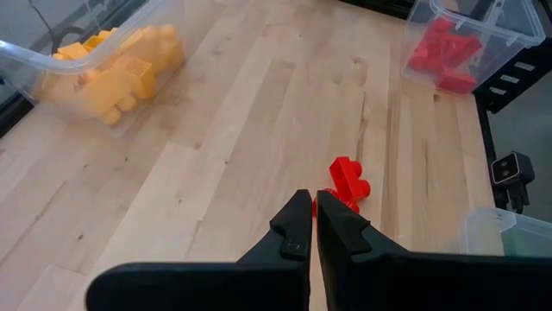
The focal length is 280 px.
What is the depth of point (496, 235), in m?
0.266
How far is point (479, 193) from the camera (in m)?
0.450
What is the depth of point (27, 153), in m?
0.377
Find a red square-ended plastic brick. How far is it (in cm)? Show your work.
Pixel: (346, 168)
Edge pixels: (340, 157), (358, 200)
Size in the image = √((358 − 340)² + (200 − 157)²) = 47 px
Actual size ≈ 6.6 cm
Distance = focal length × actual size / size in the image = 280 × 6.6 / 47 = 39.3 cm
